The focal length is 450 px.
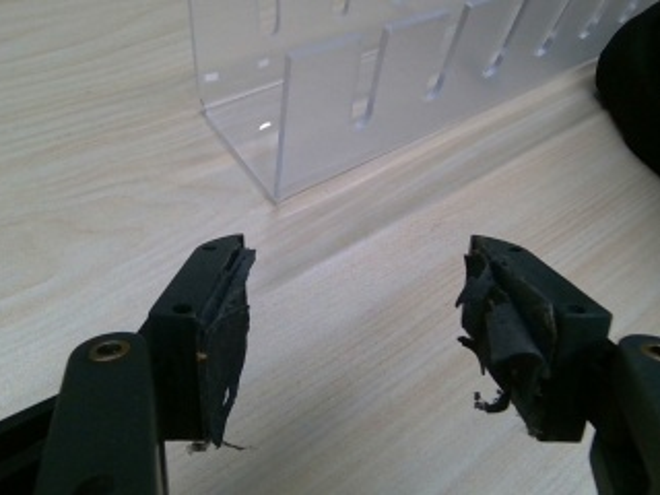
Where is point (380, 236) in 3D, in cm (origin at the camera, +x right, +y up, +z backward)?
(2.1, 0.5, -18.6)

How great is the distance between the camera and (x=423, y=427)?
0.145 m

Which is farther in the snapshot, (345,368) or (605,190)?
(605,190)

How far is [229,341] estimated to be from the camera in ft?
0.272

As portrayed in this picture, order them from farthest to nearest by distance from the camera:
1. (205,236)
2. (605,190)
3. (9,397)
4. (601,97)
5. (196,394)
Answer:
(601,97)
(605,190)
(205,236)
(9,397)
(196,394)

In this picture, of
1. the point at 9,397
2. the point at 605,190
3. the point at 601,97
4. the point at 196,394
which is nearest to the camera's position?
the point at 196,394

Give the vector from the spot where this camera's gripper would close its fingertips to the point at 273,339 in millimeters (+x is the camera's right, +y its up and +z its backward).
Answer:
(-27, -24, -40)

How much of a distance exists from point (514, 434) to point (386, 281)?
6.8cm

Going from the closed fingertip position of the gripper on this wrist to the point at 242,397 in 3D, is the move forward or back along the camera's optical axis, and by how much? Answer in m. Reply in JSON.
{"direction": "forward", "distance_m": 0.028}

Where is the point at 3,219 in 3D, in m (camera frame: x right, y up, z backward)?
(-0.122, 0.010, -0.163)

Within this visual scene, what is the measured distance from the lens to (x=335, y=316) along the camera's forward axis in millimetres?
163

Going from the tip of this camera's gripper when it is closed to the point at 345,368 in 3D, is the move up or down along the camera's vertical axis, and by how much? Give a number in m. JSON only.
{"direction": "down", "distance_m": 0.034}

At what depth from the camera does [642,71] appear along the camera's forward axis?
0.235 m

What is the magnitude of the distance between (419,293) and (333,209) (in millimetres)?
50

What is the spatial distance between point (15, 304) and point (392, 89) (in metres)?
0.154

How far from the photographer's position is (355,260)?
17.7 centimetres

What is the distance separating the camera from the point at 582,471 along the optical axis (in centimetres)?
14.6

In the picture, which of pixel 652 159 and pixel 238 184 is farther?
pixel 652 159

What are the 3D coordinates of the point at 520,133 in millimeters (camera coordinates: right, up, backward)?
(101, 61, -238)

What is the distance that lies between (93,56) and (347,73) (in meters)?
0.149

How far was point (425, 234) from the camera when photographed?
19.0cm

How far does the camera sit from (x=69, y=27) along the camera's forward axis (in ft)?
0.757

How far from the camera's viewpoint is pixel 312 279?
170mm

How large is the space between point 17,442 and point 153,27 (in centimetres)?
24.0

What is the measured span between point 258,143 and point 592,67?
0.225 meters

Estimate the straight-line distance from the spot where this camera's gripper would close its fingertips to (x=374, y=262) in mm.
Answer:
65

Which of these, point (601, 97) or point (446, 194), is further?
point (601, 97)
